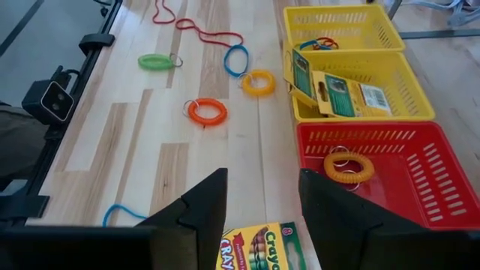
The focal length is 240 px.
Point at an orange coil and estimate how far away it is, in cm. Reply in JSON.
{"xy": [205, 101], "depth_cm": 35.5}
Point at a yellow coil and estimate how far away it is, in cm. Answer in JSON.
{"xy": [346, 178], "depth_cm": 25.4}
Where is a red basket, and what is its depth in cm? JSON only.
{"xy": [417, 186], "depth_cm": 27.4}
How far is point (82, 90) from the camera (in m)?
0.38
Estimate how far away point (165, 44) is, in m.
0.44
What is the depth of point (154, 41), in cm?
44.3
